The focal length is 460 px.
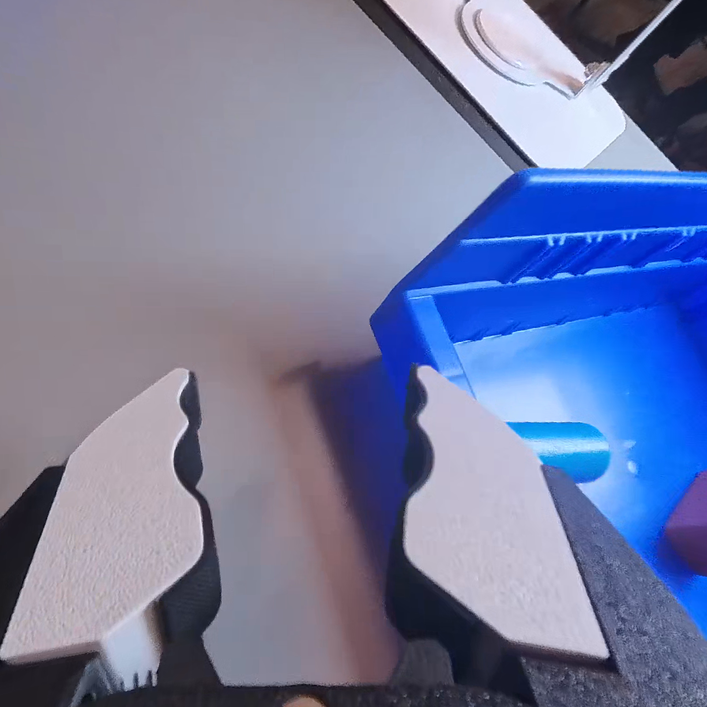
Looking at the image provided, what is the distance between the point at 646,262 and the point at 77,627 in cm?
28.0

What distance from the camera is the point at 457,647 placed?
0.064 metres

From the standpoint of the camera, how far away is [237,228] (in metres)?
0.225

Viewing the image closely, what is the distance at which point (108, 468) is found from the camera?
83 mm

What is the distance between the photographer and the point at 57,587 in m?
0.060

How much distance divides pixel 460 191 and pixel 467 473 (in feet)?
0.853

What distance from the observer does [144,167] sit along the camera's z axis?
0.709 ft

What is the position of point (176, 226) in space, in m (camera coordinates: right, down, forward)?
(-0.082, -0.057, 0.210)

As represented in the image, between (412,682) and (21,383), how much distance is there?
0.163m

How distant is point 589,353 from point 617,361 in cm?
2.3

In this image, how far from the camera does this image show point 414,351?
18.1 cm

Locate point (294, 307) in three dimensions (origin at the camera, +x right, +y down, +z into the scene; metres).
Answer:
(-0.029, -0.021, 0.221)

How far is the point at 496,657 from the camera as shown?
0.060 metres

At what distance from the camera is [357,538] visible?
185mm

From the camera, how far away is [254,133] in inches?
10.09

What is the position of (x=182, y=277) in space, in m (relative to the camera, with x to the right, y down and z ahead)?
(-0.076, -0.033, 0.201)
